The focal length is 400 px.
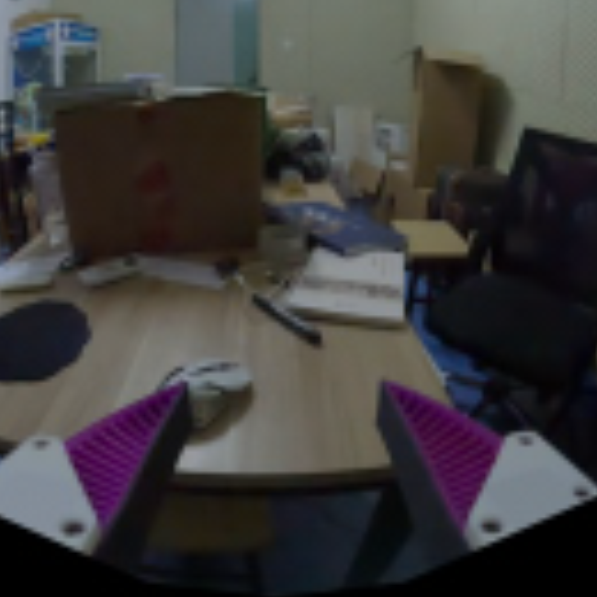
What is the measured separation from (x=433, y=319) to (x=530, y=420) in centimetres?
60.3

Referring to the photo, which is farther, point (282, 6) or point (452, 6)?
point (282, 6)

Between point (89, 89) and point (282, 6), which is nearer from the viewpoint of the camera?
point (89, 89)

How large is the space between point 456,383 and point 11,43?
4343mm

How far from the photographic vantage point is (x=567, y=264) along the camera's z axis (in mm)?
1171

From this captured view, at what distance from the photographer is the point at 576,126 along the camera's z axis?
4.307ft

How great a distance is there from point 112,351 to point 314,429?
0.29 metres

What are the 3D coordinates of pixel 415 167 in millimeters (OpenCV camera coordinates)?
(699, -747, 2204)

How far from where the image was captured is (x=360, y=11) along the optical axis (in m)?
3.15

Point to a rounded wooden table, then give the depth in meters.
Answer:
(268,420), 0.418 meters

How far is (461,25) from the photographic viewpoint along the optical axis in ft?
7.24

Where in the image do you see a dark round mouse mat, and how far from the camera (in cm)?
(34, 337), 50.8 cm

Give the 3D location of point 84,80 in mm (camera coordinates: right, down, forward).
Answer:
(-2240, -2205, 3304)

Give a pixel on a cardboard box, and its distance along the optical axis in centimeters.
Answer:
(163,172), 71.3 centimeters

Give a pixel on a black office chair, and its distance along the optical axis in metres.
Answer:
[548,254], 1.223 metres

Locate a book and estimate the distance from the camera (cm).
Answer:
(351, 291), 63.6 cm

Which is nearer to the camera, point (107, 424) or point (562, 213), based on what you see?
point (107, 424)

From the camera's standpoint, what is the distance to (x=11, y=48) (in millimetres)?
2461

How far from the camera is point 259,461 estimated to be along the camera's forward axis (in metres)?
0.37

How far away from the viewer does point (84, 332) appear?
53.4 centimetres

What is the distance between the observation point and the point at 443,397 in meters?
0.44

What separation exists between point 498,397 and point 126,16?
443.6cm
